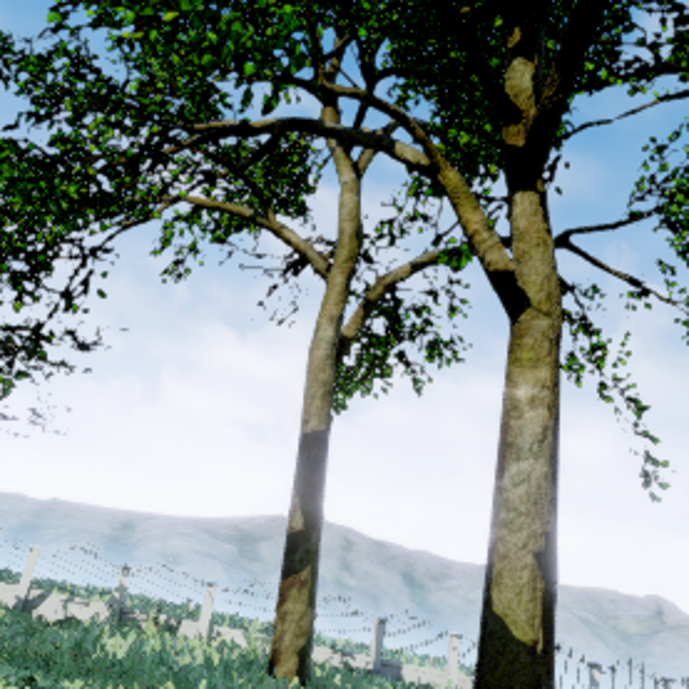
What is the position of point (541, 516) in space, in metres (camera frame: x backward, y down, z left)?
(-8.74, 1.68, -2.04)

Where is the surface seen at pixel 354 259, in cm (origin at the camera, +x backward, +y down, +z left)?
(-2554, -292, -31)

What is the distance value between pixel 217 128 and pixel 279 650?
14.6 metres

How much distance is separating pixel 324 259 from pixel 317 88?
16.5m

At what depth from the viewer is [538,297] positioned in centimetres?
972

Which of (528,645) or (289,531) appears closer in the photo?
(528,645)

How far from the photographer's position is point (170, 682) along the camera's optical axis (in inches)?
712

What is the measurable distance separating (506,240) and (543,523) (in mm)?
19790

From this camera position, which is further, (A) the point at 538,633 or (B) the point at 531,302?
(B) the point at 531,302

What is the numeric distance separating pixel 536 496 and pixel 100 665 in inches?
549

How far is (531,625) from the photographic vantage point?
8.30 meters

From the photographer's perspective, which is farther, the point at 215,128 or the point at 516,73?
the point at 215,128

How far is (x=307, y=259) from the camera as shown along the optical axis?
1052 inches

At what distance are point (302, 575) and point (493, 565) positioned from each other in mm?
15121

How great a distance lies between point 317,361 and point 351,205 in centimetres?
549

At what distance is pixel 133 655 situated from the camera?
19447mm

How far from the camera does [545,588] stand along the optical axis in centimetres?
850

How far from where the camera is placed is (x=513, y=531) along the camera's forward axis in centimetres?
868

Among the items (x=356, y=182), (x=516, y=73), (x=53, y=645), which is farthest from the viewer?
(x=356, y=182)

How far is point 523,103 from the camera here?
36.0 feet

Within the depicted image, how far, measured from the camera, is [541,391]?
30.5ft

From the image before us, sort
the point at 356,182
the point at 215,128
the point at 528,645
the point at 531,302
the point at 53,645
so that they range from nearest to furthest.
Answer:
the point at 528,645, the point at 531,302, the point at 215,128, the point at 53,645, the point at 356,182

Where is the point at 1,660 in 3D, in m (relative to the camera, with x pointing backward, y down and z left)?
(-17.65, 6.37, 7.18)
